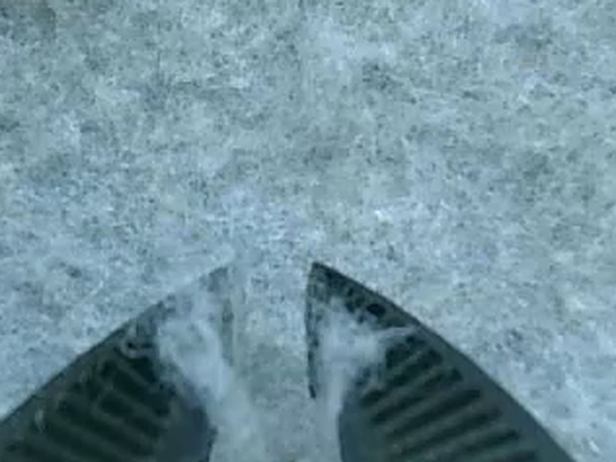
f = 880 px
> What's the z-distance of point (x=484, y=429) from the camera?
10.0 cm.
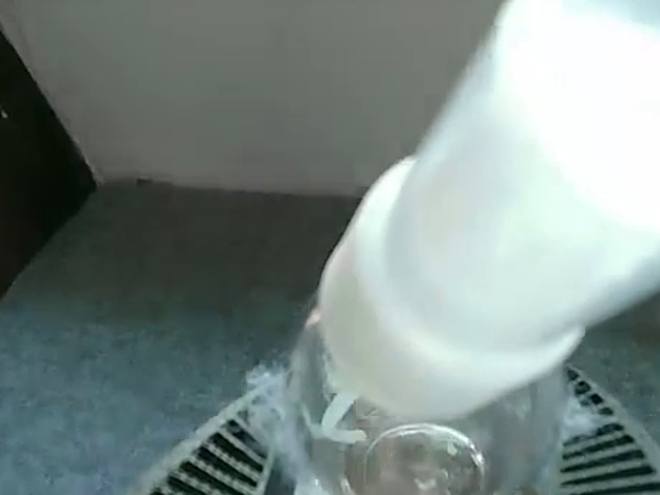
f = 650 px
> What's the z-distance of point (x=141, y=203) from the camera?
60.4 cm.
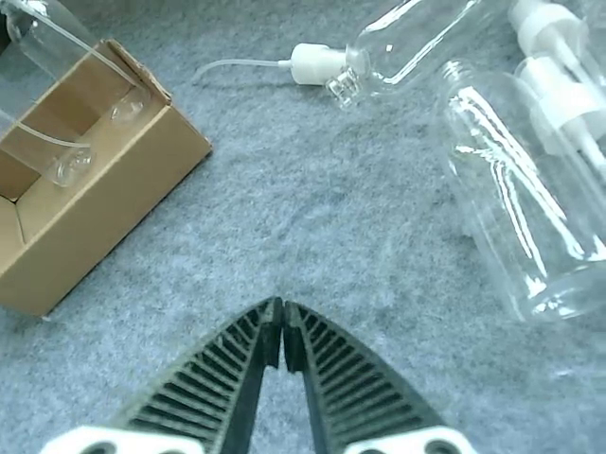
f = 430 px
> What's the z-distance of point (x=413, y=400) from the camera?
8.6 cm.
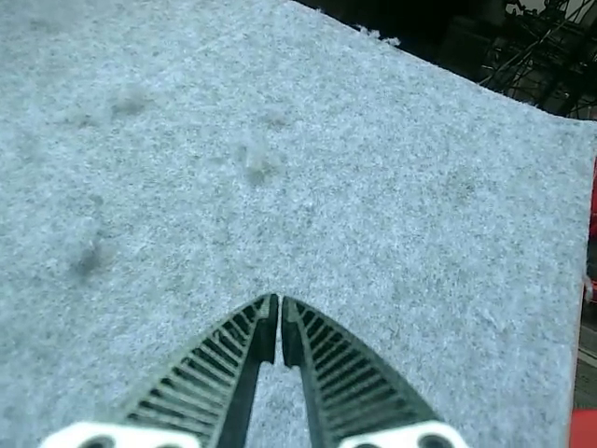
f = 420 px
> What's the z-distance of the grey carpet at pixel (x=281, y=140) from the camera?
26.4 cm.
